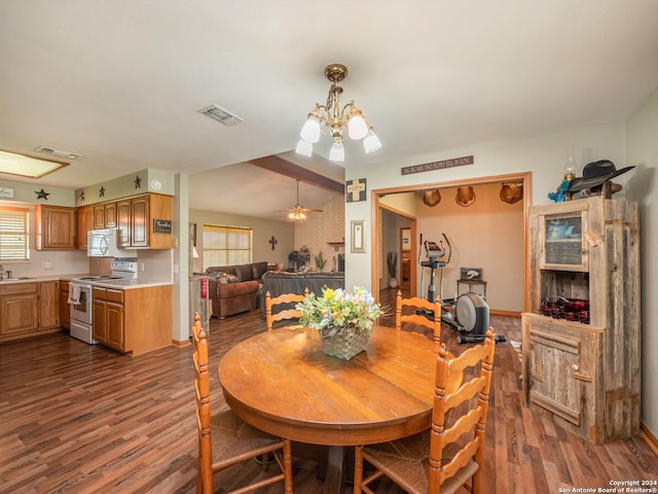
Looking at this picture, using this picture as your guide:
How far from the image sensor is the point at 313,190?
821 cm

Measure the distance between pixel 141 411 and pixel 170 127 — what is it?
2375 millimetres

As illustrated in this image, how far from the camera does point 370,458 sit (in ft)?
4.21

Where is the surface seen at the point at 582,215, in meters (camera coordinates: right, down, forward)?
(1.86, -0.23, 2.15)

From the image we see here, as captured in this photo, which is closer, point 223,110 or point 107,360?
point 223,110

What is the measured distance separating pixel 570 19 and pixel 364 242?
2580 millimetres

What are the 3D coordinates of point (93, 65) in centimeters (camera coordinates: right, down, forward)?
(-133, -102, 165)

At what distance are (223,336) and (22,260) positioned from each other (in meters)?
3.45

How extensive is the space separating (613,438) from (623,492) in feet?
1.74

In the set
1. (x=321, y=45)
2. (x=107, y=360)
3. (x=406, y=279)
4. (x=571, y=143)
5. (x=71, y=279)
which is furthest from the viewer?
(x=406, y=279)

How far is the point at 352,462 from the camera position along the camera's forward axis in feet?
5.40

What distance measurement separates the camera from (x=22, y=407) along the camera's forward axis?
8.12 ft

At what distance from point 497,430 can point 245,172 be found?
230 inches

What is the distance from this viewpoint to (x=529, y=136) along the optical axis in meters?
2.70

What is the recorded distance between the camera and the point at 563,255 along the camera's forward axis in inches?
90.2

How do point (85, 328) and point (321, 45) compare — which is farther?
point (85, 328)

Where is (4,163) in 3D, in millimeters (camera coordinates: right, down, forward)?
(-3954, -1021, 3574)

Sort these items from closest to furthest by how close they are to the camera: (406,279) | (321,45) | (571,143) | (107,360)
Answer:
(321,45) < (571,143) < (107,360) < (406,279)

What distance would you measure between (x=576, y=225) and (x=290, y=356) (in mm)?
2289

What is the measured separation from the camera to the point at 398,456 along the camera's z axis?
1.29 meters

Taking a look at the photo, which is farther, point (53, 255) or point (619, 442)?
point (53, 255)

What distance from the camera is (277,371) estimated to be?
4.92ft

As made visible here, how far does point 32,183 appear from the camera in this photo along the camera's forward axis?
456 centimetres
